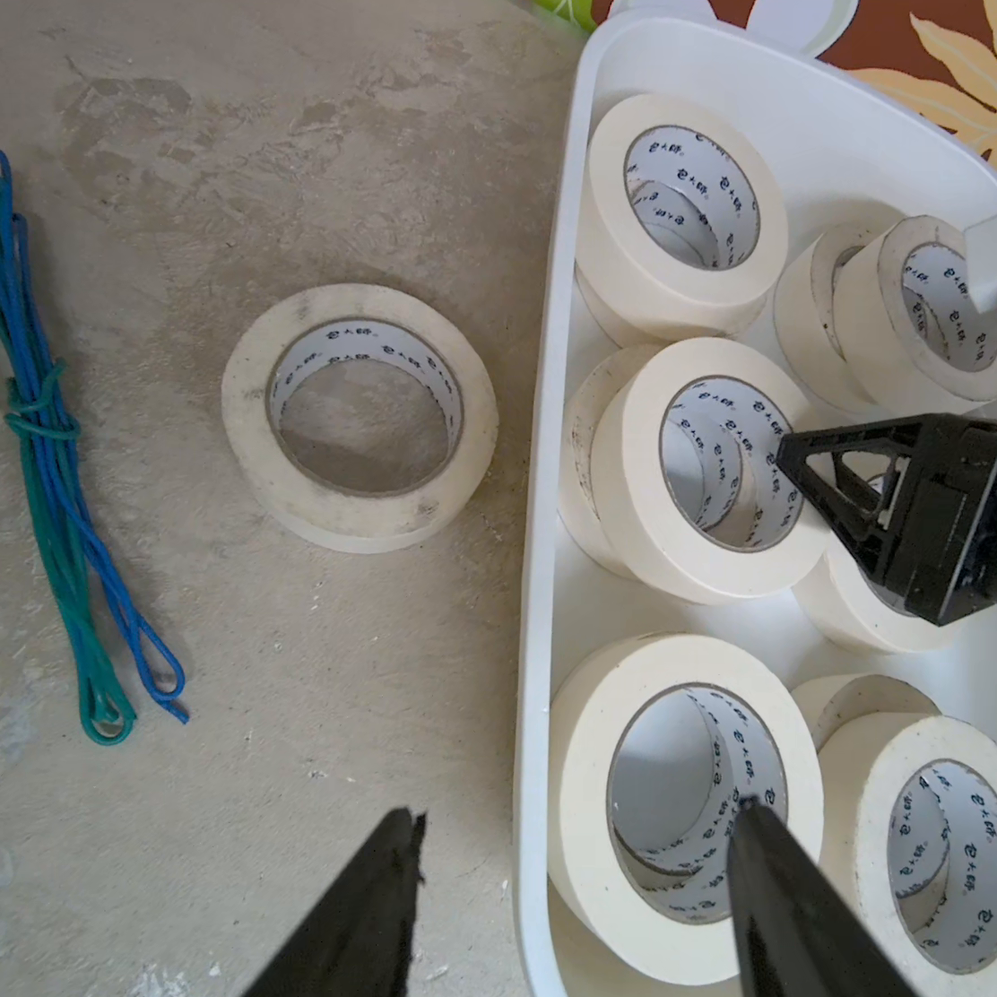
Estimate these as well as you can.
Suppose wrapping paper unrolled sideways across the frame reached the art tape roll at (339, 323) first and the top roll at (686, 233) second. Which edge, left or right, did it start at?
Left.
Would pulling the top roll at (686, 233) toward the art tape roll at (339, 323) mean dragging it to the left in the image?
Yes.
